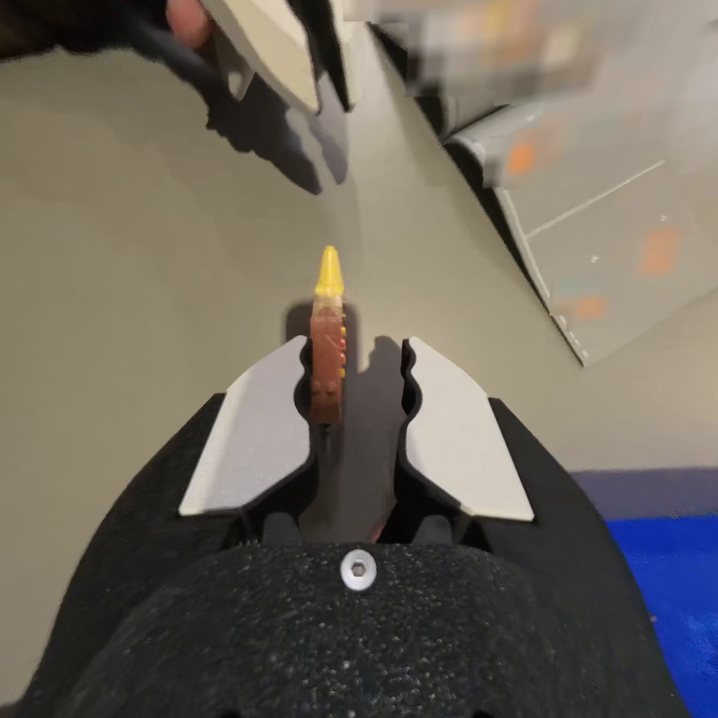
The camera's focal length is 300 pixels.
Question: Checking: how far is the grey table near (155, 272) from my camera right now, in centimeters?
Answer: 20.3

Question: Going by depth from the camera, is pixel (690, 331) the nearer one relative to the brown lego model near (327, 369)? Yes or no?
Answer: no

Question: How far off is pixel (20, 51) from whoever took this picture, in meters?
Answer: 0.213

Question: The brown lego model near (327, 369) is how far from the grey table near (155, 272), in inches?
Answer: 5.8

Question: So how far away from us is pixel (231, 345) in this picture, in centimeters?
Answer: 19.9

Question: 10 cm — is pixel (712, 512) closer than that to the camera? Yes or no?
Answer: no

